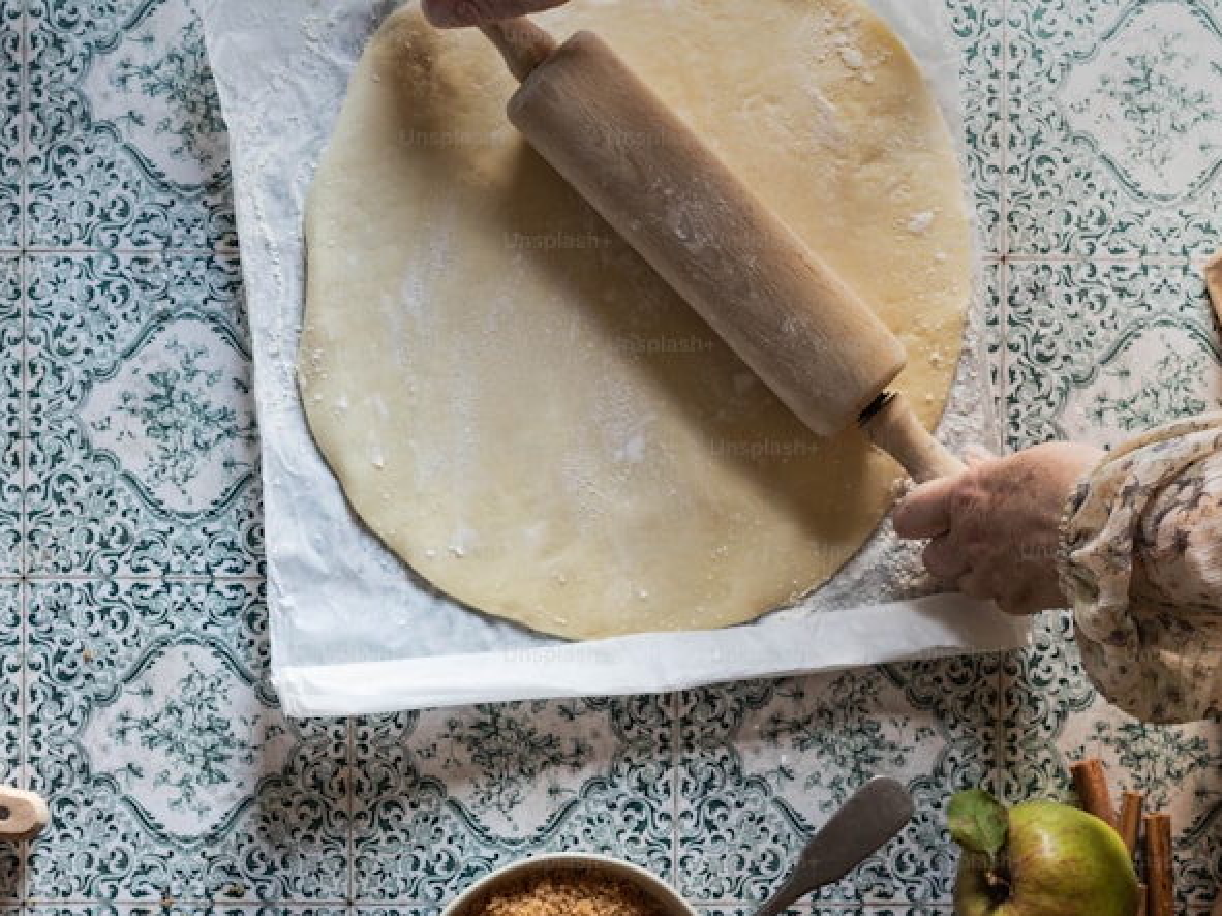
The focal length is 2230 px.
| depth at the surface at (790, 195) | 98.4 cm. |
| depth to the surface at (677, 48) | 98.8 cm. |
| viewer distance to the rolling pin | 94.2 cm. |
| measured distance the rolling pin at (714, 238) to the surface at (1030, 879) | 30.2 cm. |
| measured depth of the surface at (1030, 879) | 94.3 cm. |
